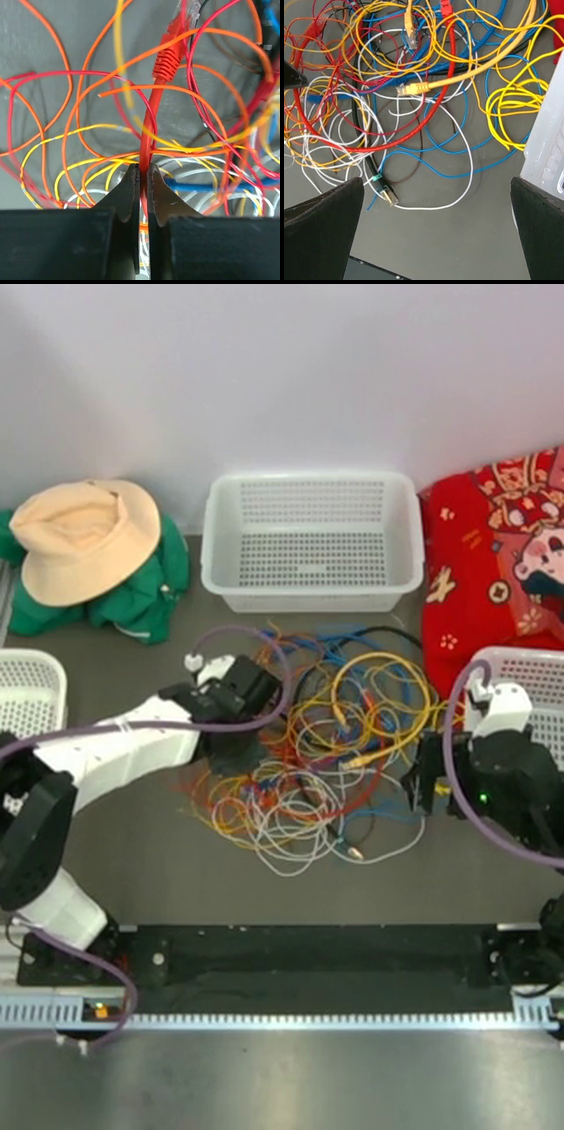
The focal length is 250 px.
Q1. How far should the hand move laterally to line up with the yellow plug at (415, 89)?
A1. 2.8 cm left

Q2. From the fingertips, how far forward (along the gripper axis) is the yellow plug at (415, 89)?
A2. 16.4 cm

